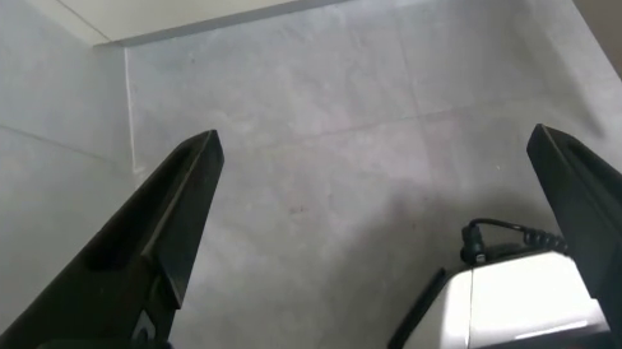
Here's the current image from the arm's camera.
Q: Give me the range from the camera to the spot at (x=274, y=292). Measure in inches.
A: 28.9 in
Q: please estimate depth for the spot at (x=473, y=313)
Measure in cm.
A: 44.7 cm
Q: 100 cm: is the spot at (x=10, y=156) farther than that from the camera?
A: nope
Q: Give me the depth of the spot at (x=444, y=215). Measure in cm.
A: 71.4 cm
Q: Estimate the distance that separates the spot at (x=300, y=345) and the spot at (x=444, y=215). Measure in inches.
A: 13.0 in
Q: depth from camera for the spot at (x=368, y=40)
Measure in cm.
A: 78.7 cm
